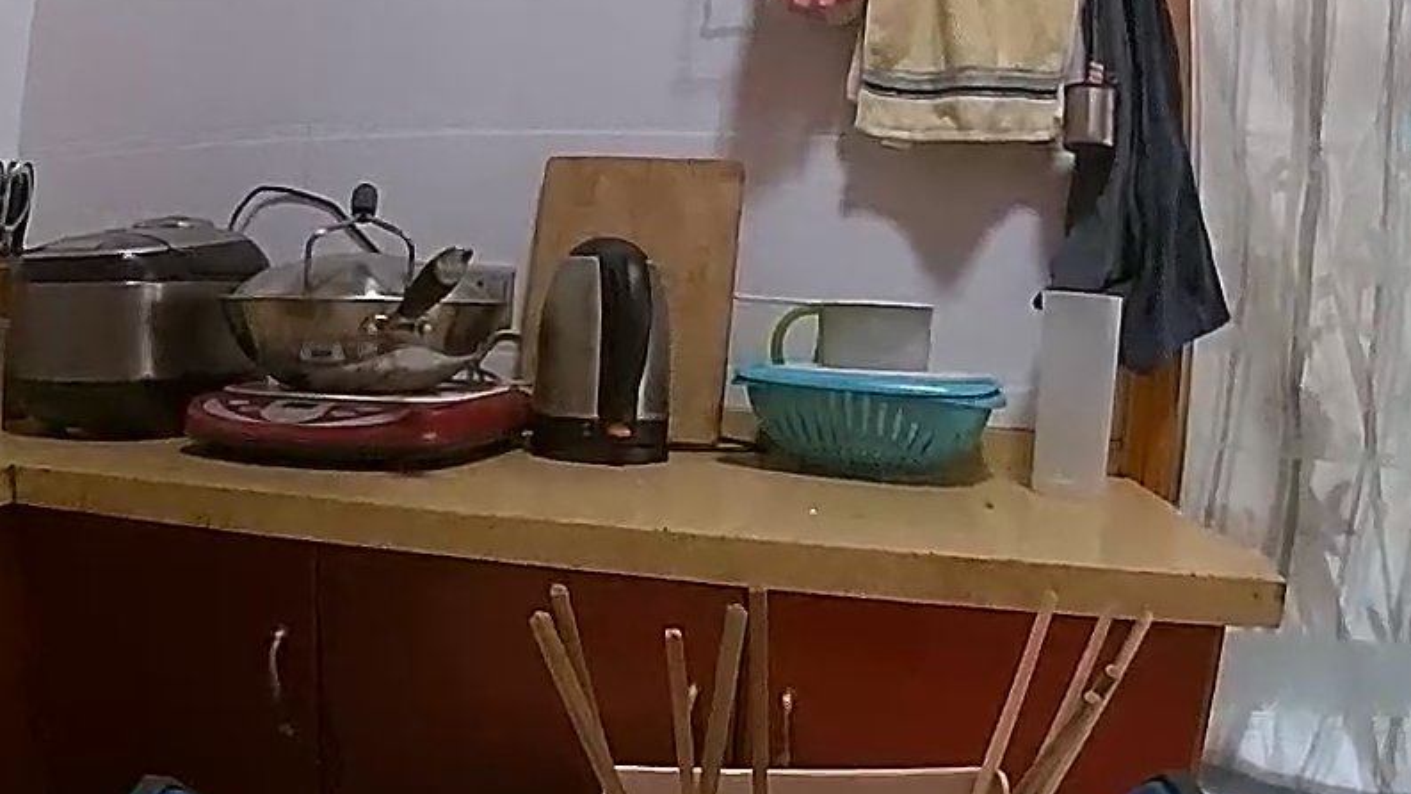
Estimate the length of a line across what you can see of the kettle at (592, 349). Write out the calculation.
Actual span: about 13.9 cm
Edge pixels: (534, 349), (668, 349)
Span in pixels = 668 - 534 = 134 px
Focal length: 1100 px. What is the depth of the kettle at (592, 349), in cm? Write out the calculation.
Depth = focal length * actual span / span in pixels = 1100 * 13.9 / 134 = 114.1 cm
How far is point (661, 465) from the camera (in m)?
1.12
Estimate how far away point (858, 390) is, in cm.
105.4
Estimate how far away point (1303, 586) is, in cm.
145.8
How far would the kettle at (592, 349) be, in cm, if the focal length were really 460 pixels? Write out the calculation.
Depth = focal length * actual span / span in pixels = 460 * 13.9 / 134 = 47.7 cm
